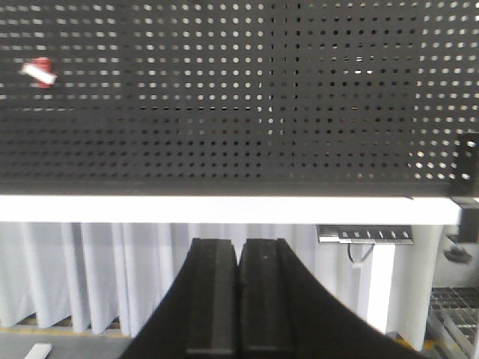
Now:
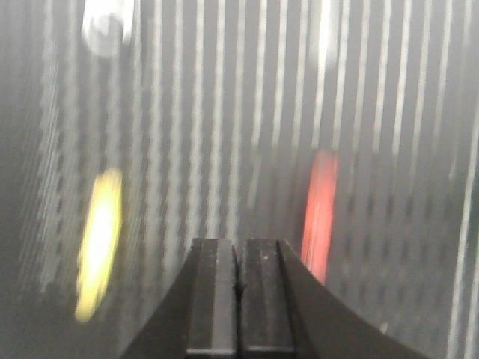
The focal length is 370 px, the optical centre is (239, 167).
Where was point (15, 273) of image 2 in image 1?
out of view
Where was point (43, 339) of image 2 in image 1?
[155, 30]
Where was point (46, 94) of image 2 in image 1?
out of view
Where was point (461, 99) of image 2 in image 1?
out of view
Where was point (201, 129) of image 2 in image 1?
out of view
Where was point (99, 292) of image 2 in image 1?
out of view
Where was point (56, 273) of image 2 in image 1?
out of view
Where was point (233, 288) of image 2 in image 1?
on the gripper
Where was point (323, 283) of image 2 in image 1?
out of view
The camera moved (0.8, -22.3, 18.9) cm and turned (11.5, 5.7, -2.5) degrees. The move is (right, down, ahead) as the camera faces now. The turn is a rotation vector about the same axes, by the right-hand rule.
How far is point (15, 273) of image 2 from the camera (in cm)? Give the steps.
In image 1: out of view, so can't triangulate
Depth by eye ≈ 29.5 cm
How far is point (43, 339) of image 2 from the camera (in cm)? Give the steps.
In image 1: (155, 30)
Lens distortion: small
Corrected for the turn = (155, 30) rotated by (-11.5, -5.7, 2.5) degrees = (125, 103)
Parallax in y = 103 − 339 = -236 px
Pixels from centre = 103 − 167 = -64 px
Depth = (focal length × move down − pixels from centre × move ahead) / parallax = (370 × (-22.3) − (-64) × 18.9) / (-236) = (-8251 − (-1209.6)) / (-236) = -7041.4 / (-236) = 29.8 cm
